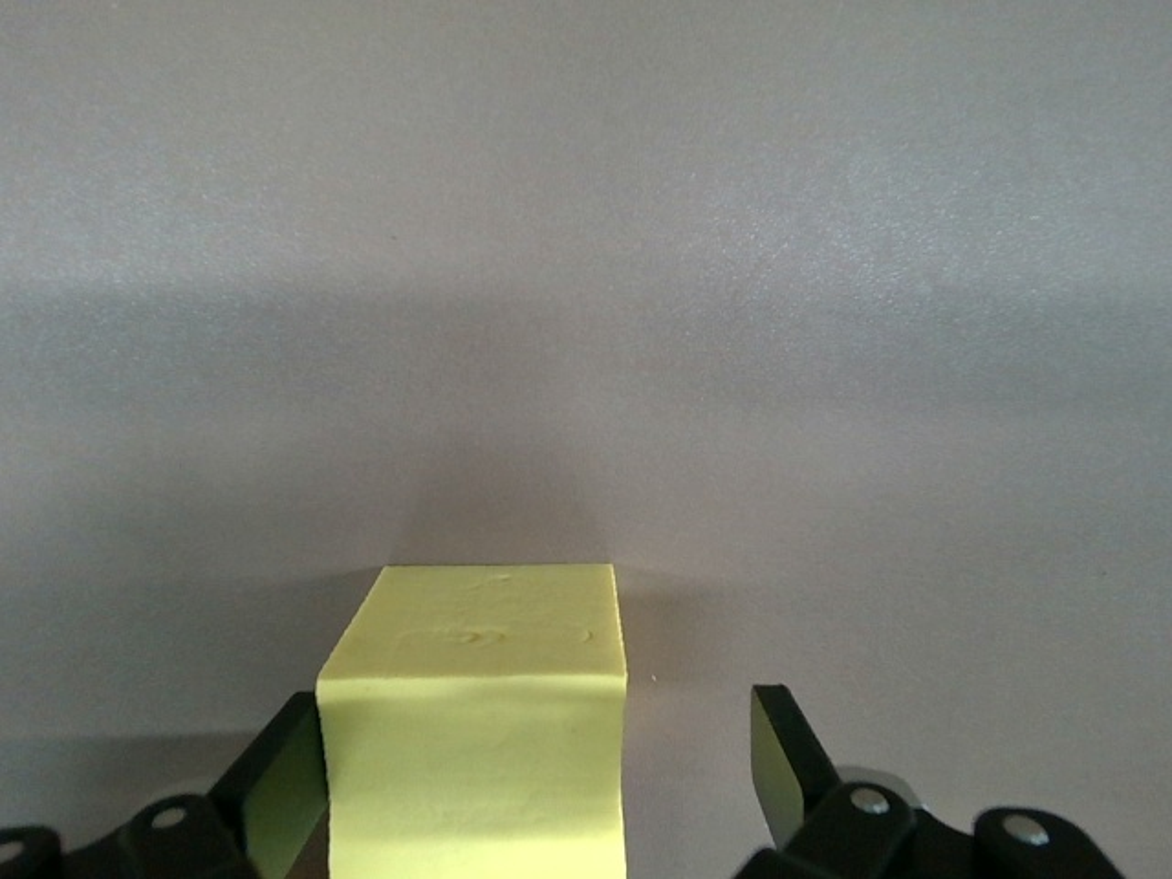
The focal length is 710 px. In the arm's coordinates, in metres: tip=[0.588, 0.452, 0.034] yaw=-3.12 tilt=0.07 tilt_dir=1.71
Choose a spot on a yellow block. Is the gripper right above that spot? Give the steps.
Yellow block: at (473, 682)
Where the gripper would land: (543, 700)
Gap right in the image ≈ -0.012 m
Gap up in the image ≈ 0.020 m
Image right, in the arm's axes = (cos(yaw), sin(yaw)) = (cos(-3.12), sin(-3.12)) = (-1.000, -0.022)
Image up, in the arm's axes = (-sin(yaw), cos(yaw)) = (0.022, -1.000)
Move = gap right × image right + gap up × image up = -0.012 × (-1.000, -0.022) + 0.020 × (0.022, -1.000) = (0.012, -0.020) m
Target = tip + move = (0.588, 0.452) + (0.012, -0.020) = (0.600, 0.432) m
Distance to move = √(0.012² + (-0.020)²) = 0.023 m
Lined up (within 0.02 m)? 0.023 ≥ 0.02, so no
